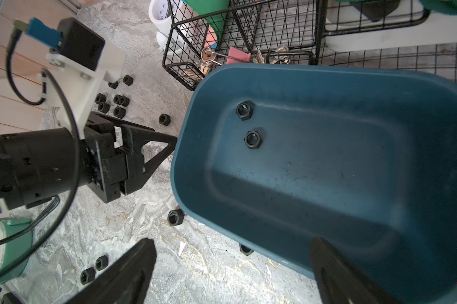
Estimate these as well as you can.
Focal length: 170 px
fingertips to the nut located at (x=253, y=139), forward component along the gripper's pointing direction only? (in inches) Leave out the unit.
6.0
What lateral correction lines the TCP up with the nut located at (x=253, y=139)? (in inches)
right 0.9
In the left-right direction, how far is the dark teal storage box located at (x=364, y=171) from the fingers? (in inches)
right 5.5
